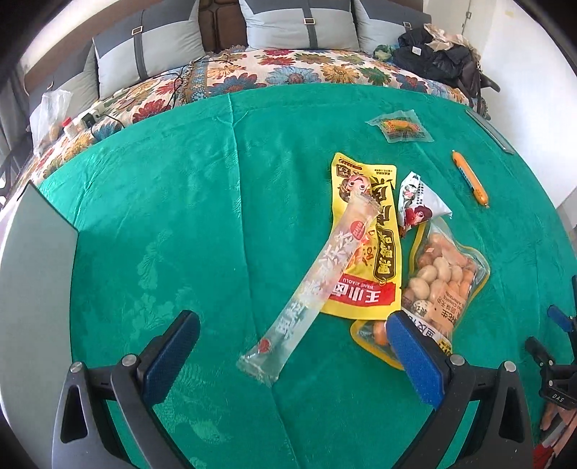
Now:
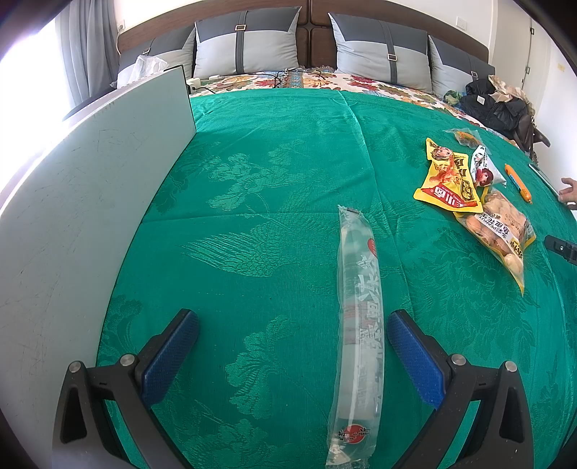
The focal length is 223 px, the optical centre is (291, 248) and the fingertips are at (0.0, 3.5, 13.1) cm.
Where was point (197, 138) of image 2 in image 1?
[80, 243]
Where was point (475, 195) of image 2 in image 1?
[399, 261]
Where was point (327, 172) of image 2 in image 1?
[194, 292]
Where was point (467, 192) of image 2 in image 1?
[386, 259]
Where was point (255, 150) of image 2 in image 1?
[125, 266]
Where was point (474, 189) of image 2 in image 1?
[399, 244]
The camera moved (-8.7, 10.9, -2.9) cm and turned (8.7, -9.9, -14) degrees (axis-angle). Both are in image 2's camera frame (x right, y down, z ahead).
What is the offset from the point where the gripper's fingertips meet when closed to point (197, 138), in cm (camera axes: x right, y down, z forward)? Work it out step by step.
In image 1: (80, 243)
Lens distortion: noticeable, but triangulation still works here
With the camera's turn undone = (80, 243) rotated by (-8.7, 9.9, 14) degrees = (147, 235)
Disparity in y = 235 − 138 = 97 px
Pixels from centre = 235 − 248 = -13 px
Depth = (focal length × move down − pixels from centre × move ahead) ÷ disparity = (223 × 10.9 − (-13) × (-2.9)) ÷ 97 = (2430.7 − 37.7) ÷ 97 = 2393 ÷ 97 = 24.7 cm
Right of the camera ≈ -12.2 cm
Down from the camera ≈ -14.4 cm
From the fingertips = (right, down, depth) − fingertips = (-12.2, -14.4, 24.7) − (0.0, 3.5, 13.1) = (-12.2, -17.9, 11.6) cm
Between the fingers? no
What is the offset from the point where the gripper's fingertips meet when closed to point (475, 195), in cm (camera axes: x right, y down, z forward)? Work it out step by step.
In image 1: (399, 261)
Lens distortion: too large to triangulate
Estimated depth ≈ 16.2 cm
Right of the camera ≈ 18.6 cm
Down from the camera ≈ -5.3 cm
From the fingertips = (right, down, depth) − fingertips = (18.6, -5.3, 16.2) − (0.0, 3.5, 13.1) = (18.6, -8.8, 3.1) cm
Between the fingers? no
